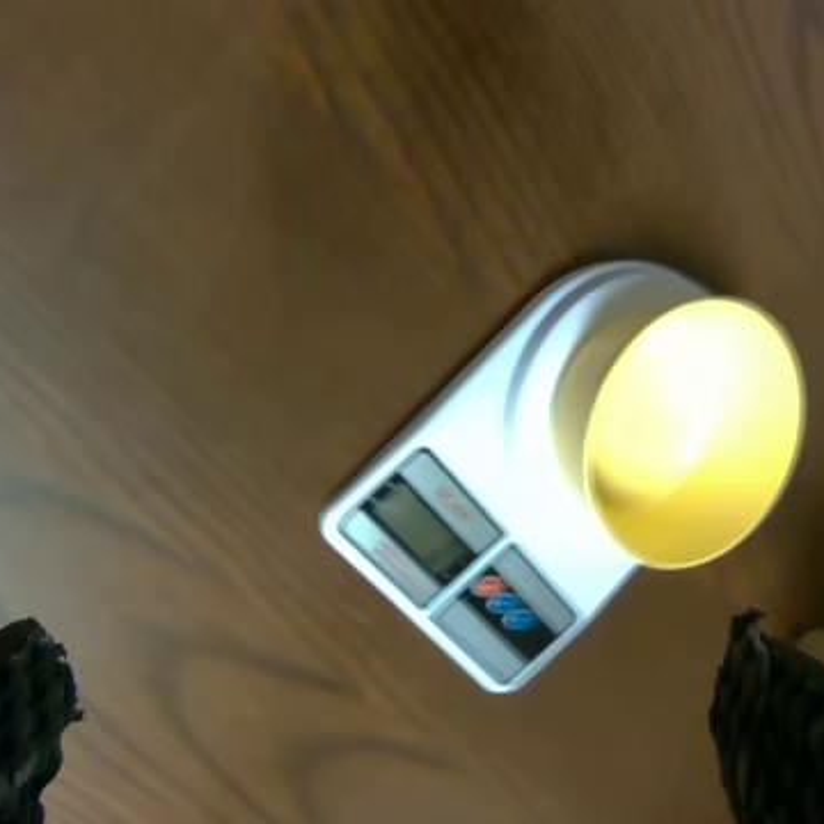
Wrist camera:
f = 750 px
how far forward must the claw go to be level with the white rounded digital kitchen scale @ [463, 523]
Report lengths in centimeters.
around 22.8 cm

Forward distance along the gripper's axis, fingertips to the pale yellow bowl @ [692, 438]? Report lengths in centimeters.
around 25.0 cm

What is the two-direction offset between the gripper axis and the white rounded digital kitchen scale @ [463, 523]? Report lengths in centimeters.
right 3.0 cm, down 13.2 cm

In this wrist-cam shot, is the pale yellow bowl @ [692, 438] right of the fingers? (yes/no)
yes

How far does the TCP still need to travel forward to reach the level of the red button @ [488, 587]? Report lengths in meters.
around 0.227 m

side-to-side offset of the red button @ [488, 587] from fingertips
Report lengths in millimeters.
right 44 mm

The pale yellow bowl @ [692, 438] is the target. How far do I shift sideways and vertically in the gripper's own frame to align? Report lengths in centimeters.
right 14.2 cm, down 9.8 cm

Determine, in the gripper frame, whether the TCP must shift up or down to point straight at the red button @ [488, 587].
down

